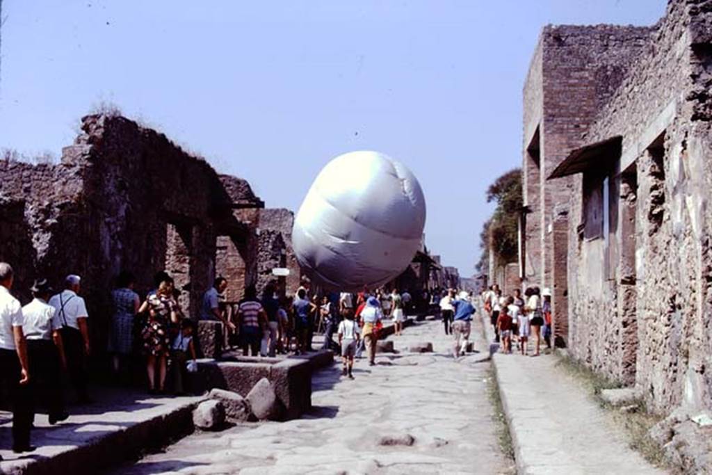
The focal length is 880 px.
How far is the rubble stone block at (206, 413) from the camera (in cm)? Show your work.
Edges: (192, 416), (225, 416)
Actual span ≈ 28.6 cm
Span in pixels = 225 - 192 = 33 px
Distance = focal length × actual span / span in pixels = 880 × 28.6 / 33 = 762.7 cm
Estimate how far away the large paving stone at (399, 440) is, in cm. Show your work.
Edges: (378, 440), (415, 440)
Actual span ≈ 28.9 cm
Span in pixels = 415 - 378 = 37 px
Distance = focal length × actual span / span in pixels = 880 × 28.9 / 37 = 687.4 cm
